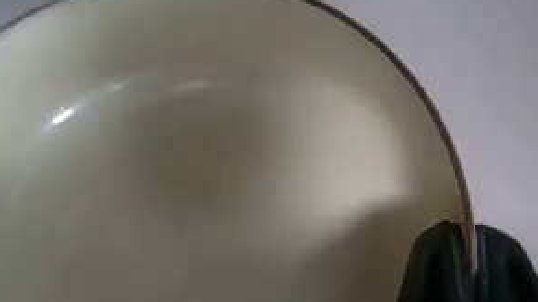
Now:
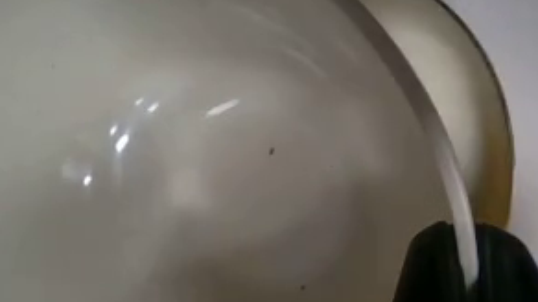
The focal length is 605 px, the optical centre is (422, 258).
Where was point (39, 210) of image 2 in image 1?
out of view
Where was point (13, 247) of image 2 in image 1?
out of view
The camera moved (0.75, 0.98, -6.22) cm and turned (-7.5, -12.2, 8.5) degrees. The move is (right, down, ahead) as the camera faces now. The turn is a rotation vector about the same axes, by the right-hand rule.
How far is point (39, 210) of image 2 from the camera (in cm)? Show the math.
Match in image 1: out of view, so can't triangulate
Depth ≈ 16.8 cm
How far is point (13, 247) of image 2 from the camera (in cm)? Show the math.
Match in image 1: out of view, so can't triangulate
Depth ≈ 16.6 cm
